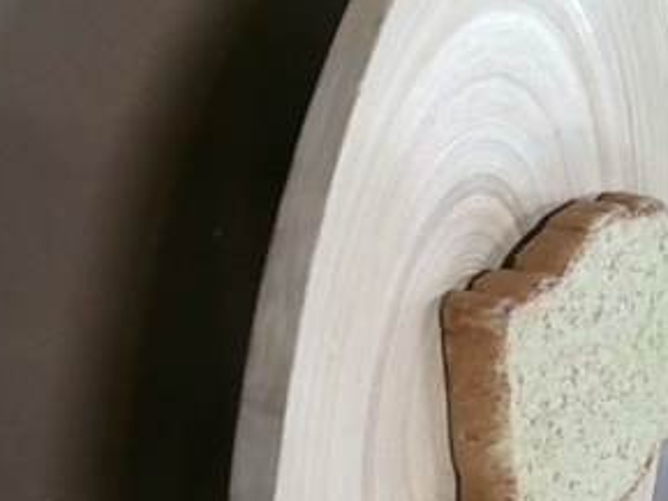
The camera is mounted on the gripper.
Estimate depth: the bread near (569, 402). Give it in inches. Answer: Roughly 10.7 inches.
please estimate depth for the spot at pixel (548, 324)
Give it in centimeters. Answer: Depth: 25.3 centimeters.
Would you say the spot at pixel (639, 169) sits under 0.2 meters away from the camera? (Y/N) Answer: N.
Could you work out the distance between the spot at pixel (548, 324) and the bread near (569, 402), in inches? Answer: Best guess: 1.3 inches.
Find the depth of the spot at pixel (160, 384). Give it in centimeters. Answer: Around 16.9 centimeters.
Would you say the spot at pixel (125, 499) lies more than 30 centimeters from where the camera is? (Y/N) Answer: N.
